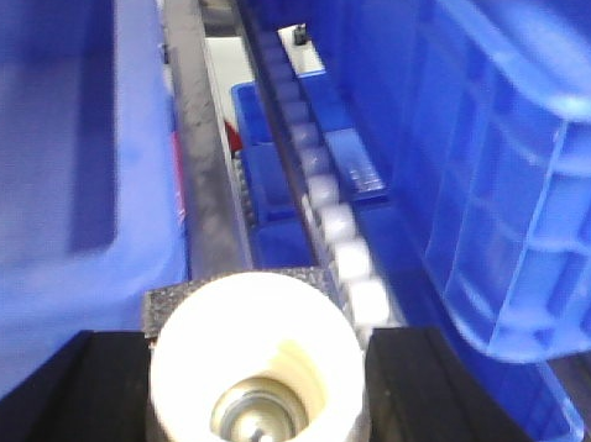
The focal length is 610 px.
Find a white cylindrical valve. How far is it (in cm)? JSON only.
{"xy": [256, 325], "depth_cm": 10.1}
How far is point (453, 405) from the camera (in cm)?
8.3
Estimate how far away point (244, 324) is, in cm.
10.1
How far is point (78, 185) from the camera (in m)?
0.44
